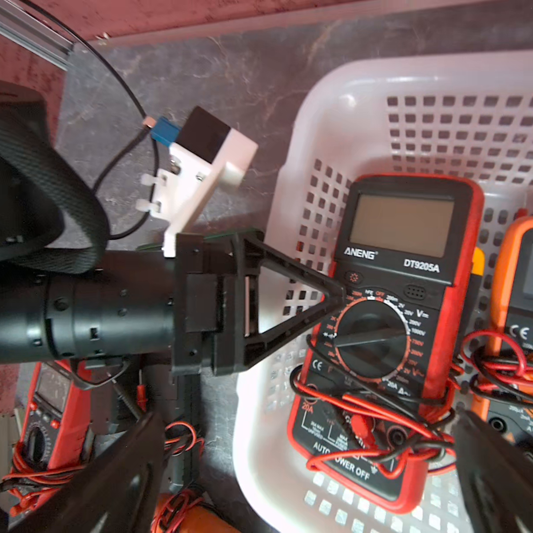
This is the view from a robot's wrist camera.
Suppose I mirror this picture across its vertical axis. Would the red-and-black multimeter near x=406, y=243 then appear on the left or right?
[1] left
[2] right
1
Pulling the red-and-black multimeter near x=406, y=243 to centre it in the picture: is the trailing edge its right or left side?
[1] left
[2] right
2
